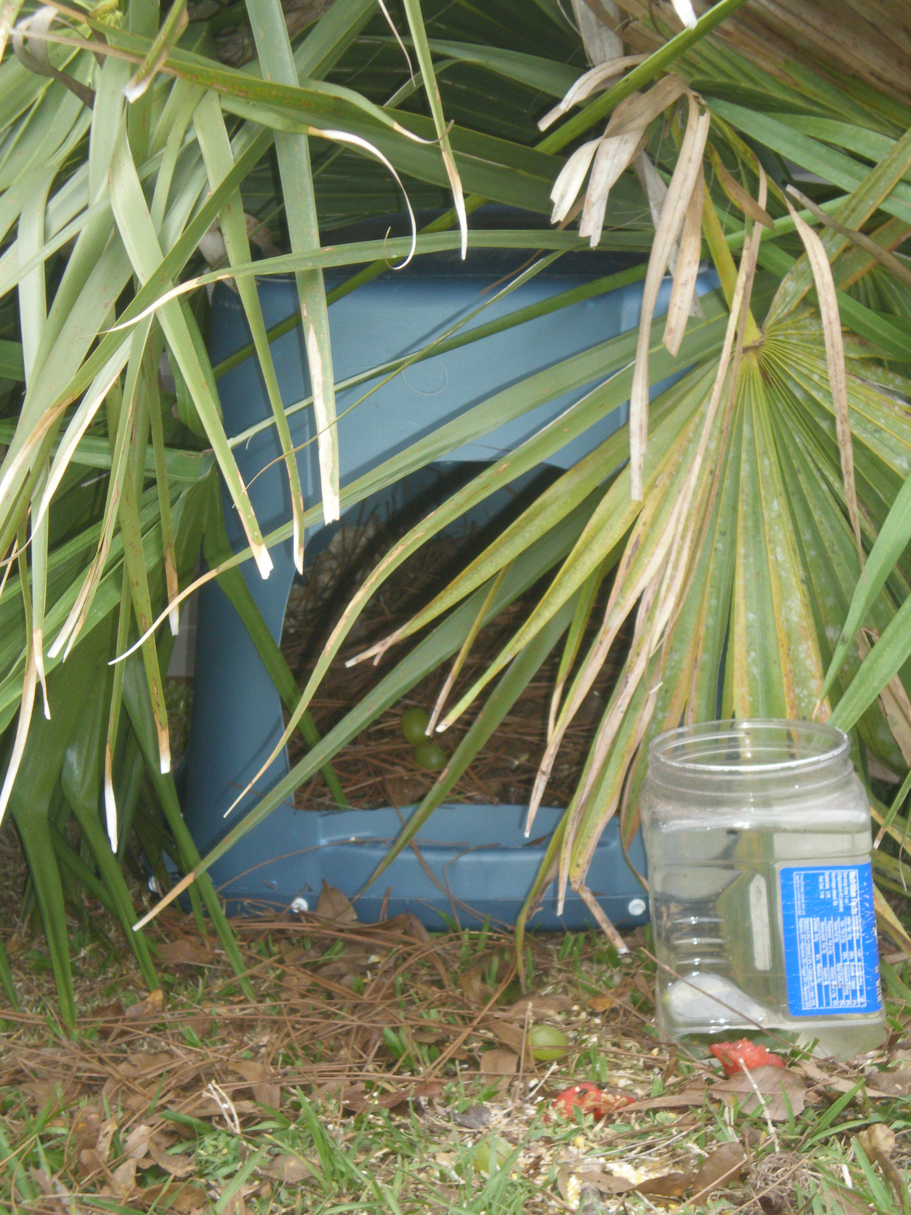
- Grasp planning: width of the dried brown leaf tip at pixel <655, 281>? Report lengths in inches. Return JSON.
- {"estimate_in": 1.1}
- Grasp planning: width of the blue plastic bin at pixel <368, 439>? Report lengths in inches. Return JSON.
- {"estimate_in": 16.2}
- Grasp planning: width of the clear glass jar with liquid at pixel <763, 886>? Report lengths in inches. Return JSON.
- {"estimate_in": 6.0}
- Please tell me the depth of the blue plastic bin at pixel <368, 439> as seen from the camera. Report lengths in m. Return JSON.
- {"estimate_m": 1.176}
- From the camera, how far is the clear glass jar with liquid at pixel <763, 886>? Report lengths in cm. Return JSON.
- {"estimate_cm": 104.3}
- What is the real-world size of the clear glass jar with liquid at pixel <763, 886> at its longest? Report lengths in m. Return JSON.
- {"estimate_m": 0.220}
